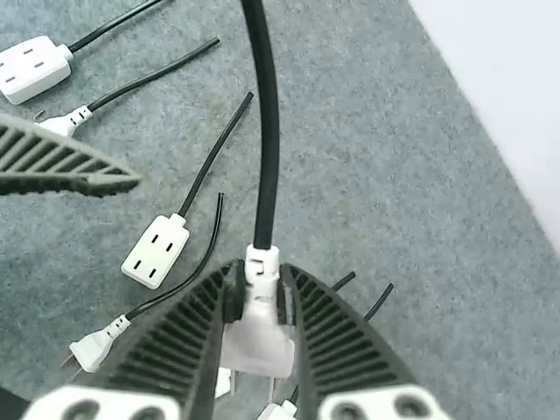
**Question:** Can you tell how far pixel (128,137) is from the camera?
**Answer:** 12.4 inches or so.

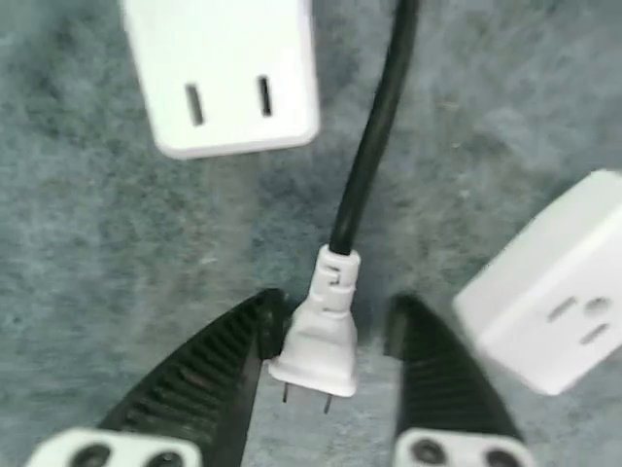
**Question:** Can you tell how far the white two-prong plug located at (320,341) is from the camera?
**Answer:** 4.5 inches or so.

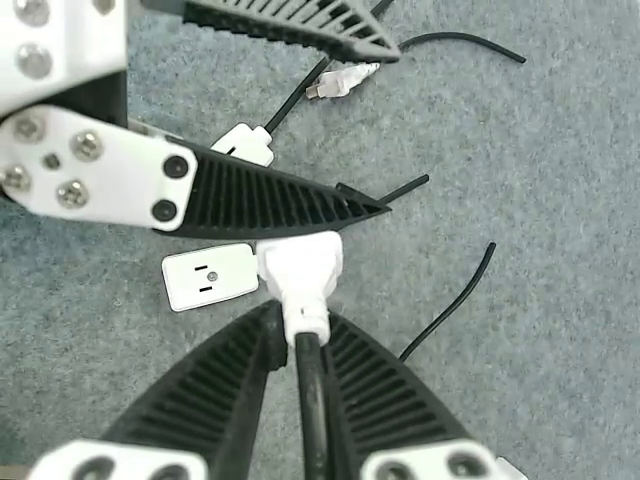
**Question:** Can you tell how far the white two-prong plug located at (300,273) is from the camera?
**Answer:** 4.9 inches or so.

